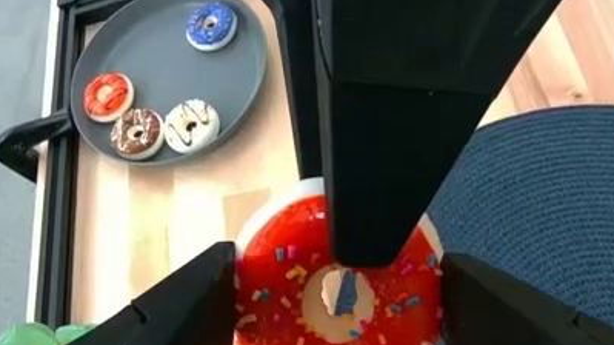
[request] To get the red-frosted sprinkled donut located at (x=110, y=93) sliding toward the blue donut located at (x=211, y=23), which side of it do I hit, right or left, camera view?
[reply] left
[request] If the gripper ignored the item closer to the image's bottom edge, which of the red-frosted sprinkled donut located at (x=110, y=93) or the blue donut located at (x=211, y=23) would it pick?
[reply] the blue donut
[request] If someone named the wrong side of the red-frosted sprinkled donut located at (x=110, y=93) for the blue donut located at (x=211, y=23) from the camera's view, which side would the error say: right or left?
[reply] left
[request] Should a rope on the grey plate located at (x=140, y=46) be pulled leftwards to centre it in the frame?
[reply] no
